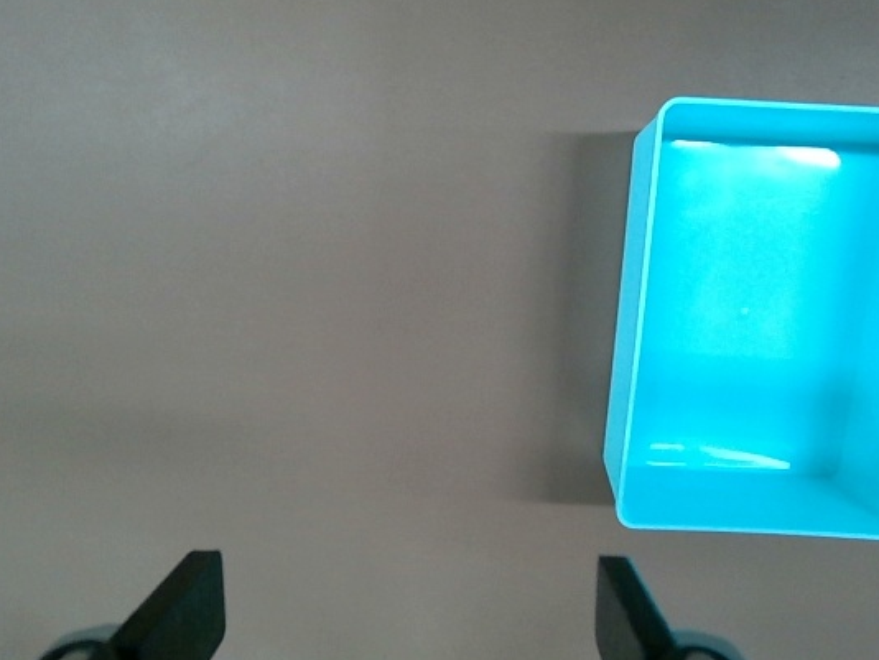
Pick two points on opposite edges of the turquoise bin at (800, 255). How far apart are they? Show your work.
Physical span ≈ 31.7 cm
Edges: (782, 532), (805, 104)
Span in pixels = √((805 - 782)² + (532 - 104)²) = 429 px
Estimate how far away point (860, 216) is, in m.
0.542
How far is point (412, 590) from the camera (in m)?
0.617
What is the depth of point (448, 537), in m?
0.606
